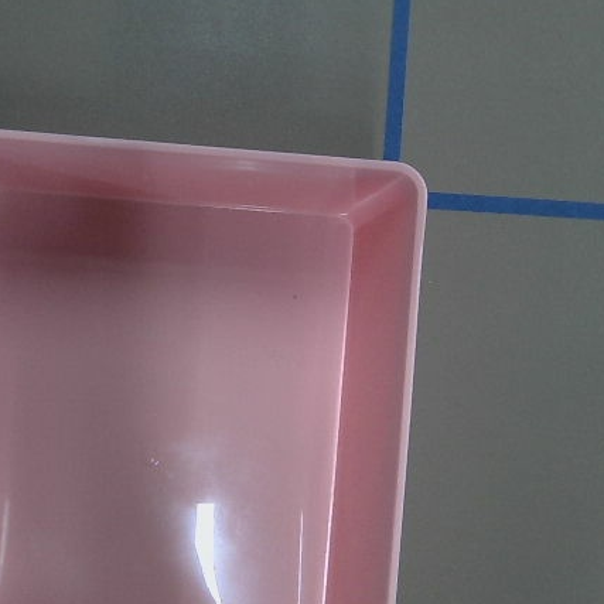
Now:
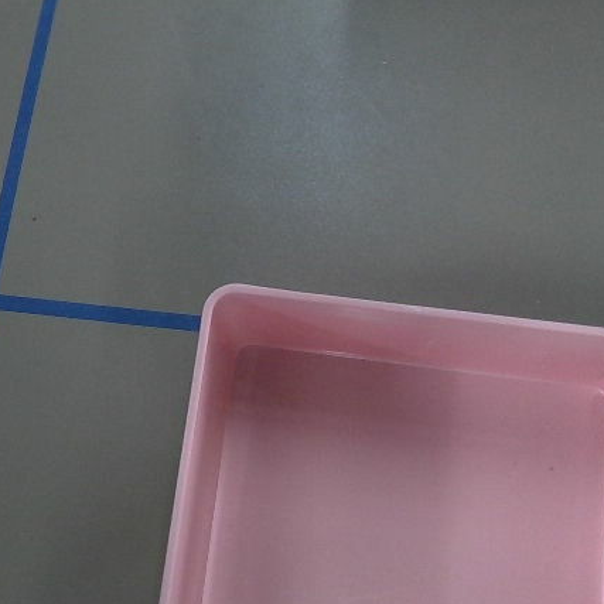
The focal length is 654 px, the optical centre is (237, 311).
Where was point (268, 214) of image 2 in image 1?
[6, 44]
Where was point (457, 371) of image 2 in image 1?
[206, 206]
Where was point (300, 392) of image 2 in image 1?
[48, 235]
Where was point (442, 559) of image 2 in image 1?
[190, 386]
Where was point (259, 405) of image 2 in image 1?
[7, 251]
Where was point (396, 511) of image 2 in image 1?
[147, 345]
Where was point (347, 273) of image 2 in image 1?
[94, 108]
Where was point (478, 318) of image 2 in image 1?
[165, 148]
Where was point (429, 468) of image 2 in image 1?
[178, 303]
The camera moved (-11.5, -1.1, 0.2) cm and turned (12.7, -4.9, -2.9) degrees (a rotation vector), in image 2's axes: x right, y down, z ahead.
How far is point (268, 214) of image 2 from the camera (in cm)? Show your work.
In image 1: (6, 44)
Lens distortion: small
Corrected for the turn = (6, 44) rotated by (-12.7, 4.9, 2.9) degrees = (89, 197)
Parallax in x = 89 - 268 = -179 px
Pixels from centre = 89 - 237 = -148 px
Depth = (focal length · move right - pixels from centre · move ahead) / parallax = (654 · (-11.5) - (-148) · 0.2) / (-179) = (-7521 - (-29.6)) / (-179) = -7491.4 / (-179) = 41.9 cm
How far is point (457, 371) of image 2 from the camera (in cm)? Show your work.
In image 1: (206, 206)
Lens distortion: small
Corrected for the turn = (206, 206) rotated by (-12.7, 4.9, 2.9) degrees = (264, 352)
Parallax in x = 264 - 457 = -193 px
Pixels from centre = 264 - 237 = 27 px
Depth = (focal length · move right - pixels from centre · move ahead) / parallax = (654 · (-11.5) - 27 · 0.2) / (-193) = (-7521 - 5.4) / (-193) = -7526.4 / (-193) = 39.0 cm
